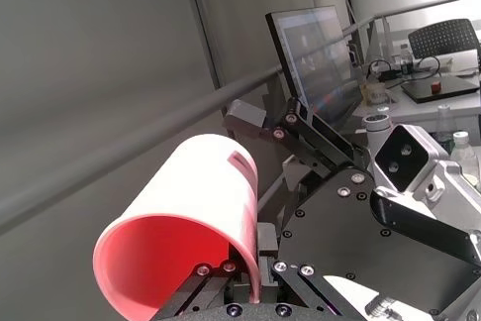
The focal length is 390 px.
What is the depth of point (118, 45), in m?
0.978
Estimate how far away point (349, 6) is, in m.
3.285
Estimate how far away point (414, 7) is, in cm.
300.1
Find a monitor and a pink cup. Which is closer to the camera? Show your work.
Monitor: at (321, 78), depth ≈ 111.7 cm
Pink cup: at (196, 209), depth ≈ 14.6 cm
Compare the depths: 14.6 < 111.7
Answer: pink cup
